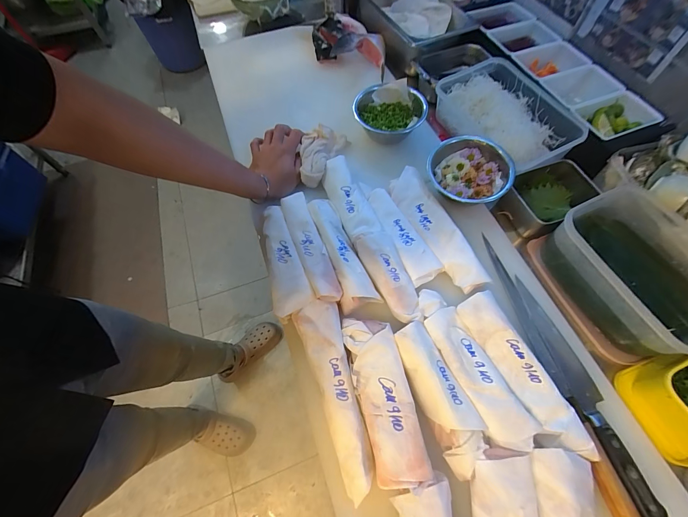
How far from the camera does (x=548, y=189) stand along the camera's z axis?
537mm

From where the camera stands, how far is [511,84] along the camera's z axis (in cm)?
60.5

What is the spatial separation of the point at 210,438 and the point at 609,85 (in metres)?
1.490

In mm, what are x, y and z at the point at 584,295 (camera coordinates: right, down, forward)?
(361, 56, 453)

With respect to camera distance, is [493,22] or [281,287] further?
[493,22]

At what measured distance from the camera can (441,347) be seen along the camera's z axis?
1.302 ft

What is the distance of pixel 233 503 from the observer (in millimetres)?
1081

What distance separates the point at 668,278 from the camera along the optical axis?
446 millimetres

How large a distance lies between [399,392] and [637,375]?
13.48 inches

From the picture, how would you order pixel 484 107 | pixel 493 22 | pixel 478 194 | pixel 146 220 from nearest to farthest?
pixel 478 194 < pixel 484 107 < pixel 493 22 < pixel 146 220

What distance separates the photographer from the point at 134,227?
1584 millimetres

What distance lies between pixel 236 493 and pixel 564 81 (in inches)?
60.87

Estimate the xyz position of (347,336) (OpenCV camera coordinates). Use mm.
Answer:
(4, 107, 410)

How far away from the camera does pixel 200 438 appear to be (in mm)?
1085

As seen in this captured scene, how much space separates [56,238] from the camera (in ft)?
5.084

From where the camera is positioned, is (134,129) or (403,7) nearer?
(134,129)

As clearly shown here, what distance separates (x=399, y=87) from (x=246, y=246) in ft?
3.686

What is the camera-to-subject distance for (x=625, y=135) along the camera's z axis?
1.752ft

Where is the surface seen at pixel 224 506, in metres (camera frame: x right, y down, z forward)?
(-0.428, 0.884, 1.076)

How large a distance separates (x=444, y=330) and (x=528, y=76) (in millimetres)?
561

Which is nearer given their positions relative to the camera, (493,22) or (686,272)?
(686,272)

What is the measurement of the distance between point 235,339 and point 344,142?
1.051 m

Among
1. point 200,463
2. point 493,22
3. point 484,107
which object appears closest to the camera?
point 484,107
